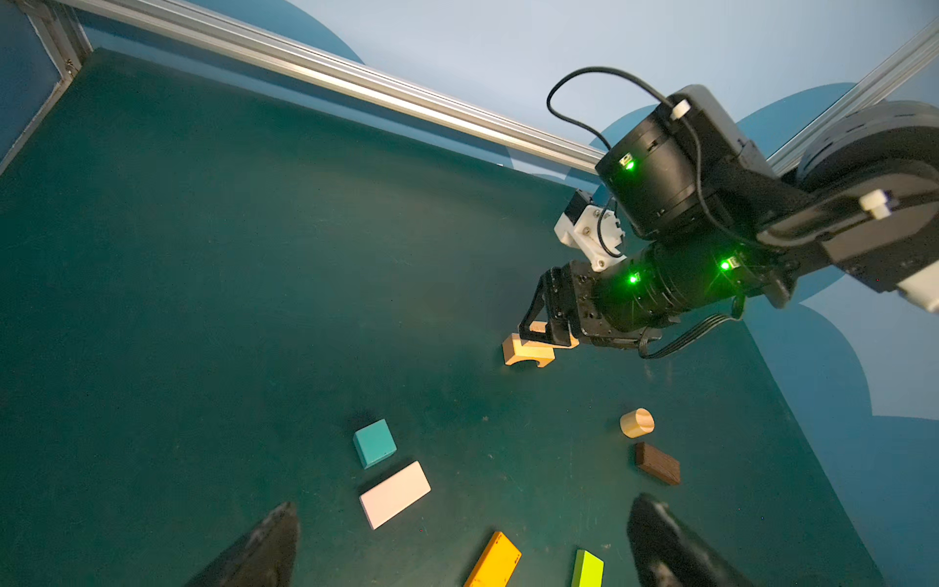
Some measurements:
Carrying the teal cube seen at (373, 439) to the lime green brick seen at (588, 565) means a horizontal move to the right in the frame.
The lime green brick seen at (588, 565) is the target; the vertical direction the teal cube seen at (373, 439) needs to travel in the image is down.
